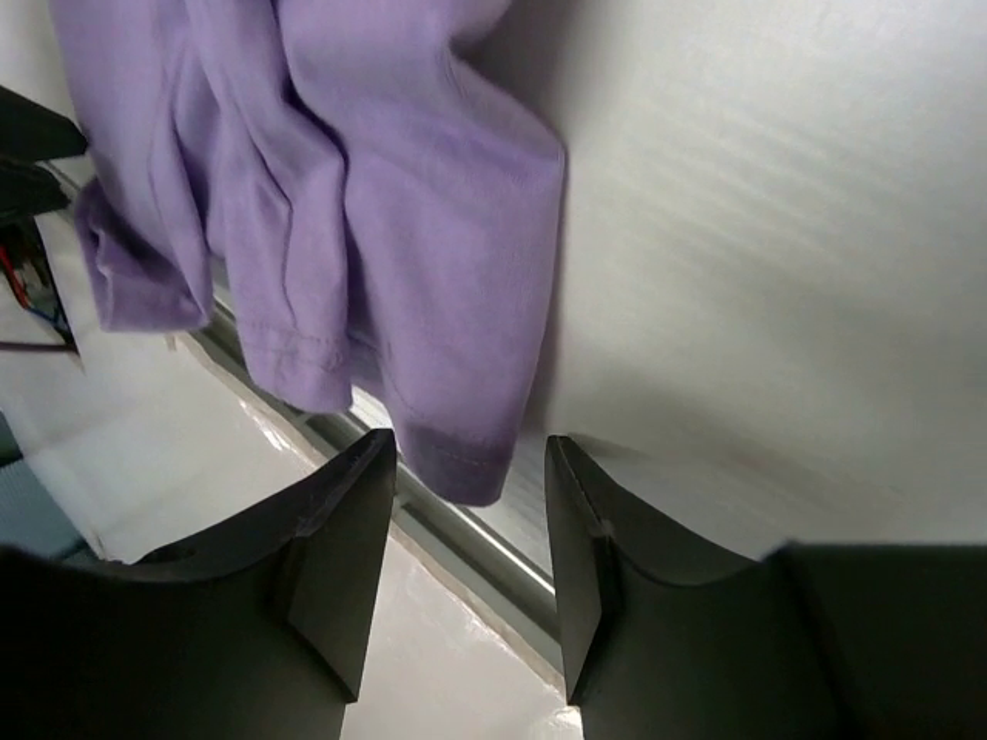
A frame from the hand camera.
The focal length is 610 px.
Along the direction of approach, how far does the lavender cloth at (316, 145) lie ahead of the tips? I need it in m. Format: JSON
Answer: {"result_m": 0.047}
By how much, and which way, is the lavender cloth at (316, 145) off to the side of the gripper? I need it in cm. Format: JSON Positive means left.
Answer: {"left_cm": 3.5}
